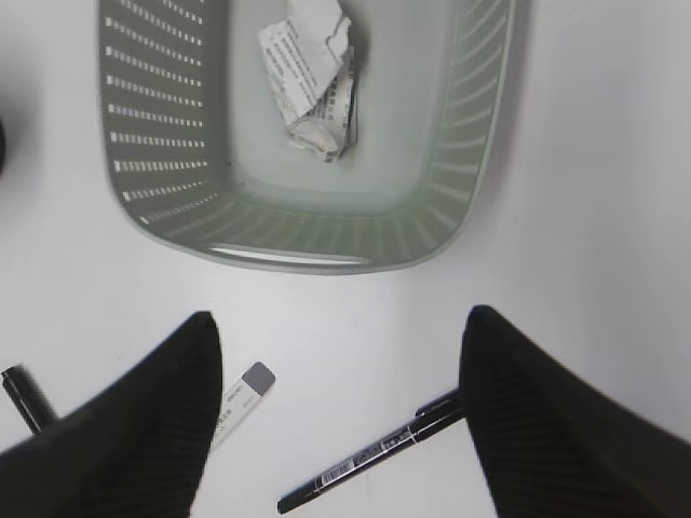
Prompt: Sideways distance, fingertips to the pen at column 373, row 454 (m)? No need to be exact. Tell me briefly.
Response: 0.02 meters to the right, more or less.

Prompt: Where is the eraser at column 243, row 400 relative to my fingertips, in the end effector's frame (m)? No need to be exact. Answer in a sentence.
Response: Move 0.05 meters to the left, 0.14 meters down and 0.14 meters forward.

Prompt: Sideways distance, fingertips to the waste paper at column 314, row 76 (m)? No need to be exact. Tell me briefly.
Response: 0.01 meters to the left, more or less.

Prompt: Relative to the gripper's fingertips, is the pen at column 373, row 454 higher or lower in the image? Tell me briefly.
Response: In the image, the pen at column 373, row 454 appears lower than the gripper's fingertips.

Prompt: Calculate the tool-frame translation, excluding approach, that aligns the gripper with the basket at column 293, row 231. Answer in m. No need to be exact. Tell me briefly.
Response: You'd move 0.02 meters to the left and 0.03 meters down.

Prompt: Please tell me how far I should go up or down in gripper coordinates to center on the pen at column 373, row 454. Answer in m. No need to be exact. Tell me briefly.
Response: Shift 0.17 meters down.

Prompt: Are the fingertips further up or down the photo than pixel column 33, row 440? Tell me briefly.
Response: In the photo, the fingertips appear further up.

